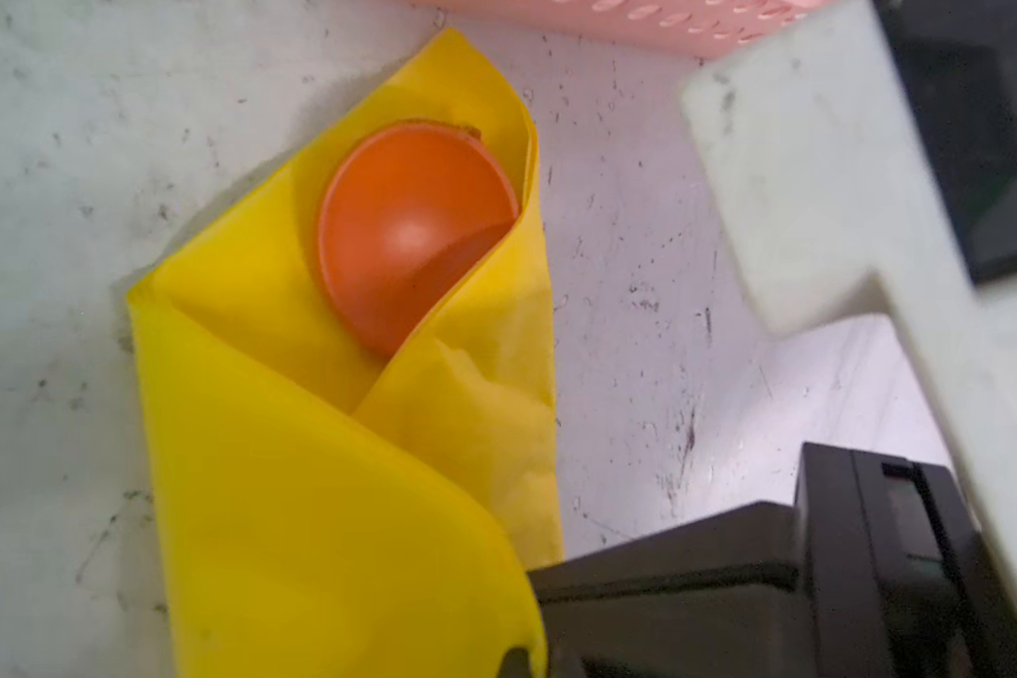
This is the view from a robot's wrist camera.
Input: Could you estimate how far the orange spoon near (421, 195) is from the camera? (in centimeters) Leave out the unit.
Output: 13.2
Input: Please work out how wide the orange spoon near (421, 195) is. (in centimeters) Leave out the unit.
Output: 4.2
